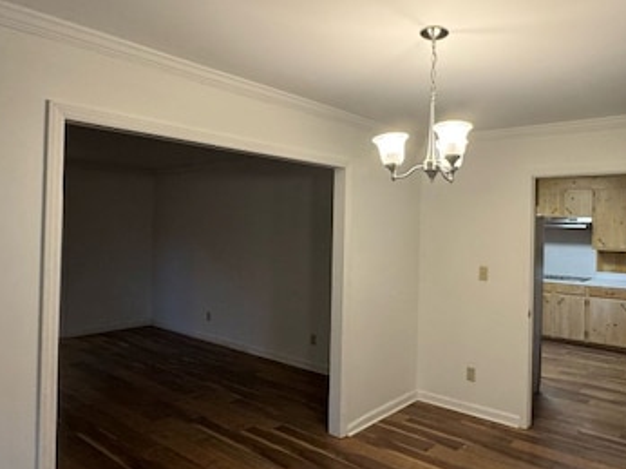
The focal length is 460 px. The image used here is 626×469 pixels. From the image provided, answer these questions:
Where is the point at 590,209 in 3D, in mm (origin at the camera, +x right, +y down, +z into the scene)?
(2982, -272, 4427)

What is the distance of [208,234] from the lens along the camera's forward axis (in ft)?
21.2

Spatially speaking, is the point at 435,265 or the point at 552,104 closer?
the point at 552,104

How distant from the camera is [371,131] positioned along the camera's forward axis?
354 centimetres

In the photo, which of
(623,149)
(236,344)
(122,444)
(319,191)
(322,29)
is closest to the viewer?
(322,29)

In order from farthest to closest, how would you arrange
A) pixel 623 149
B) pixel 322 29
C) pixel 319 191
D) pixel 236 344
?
pixel 236 344 > pixel 319 191 > pixel 623 149 > pixel 322 29

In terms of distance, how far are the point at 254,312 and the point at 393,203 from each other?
9.11ft

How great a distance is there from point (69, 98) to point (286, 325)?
3.74 m

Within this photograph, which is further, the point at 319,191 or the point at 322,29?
the point at 319,191

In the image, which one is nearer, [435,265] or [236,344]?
[435,265]

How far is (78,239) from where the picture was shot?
6908 mm

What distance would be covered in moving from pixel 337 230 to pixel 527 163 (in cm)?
158

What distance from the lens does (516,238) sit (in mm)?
3386

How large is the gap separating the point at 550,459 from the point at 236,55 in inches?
125

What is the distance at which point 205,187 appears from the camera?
21.3 ft

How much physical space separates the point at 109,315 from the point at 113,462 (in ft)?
13.5

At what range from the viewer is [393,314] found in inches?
148

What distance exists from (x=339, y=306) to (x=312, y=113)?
55.1 inches

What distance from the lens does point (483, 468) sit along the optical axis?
285cm

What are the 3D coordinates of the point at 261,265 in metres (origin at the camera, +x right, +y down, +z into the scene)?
(-0.56, 0.37, 5.77)

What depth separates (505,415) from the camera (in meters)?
3.45

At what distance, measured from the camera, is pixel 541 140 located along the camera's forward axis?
3.27 meters

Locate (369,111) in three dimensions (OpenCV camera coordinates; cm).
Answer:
(43, -87, 318)
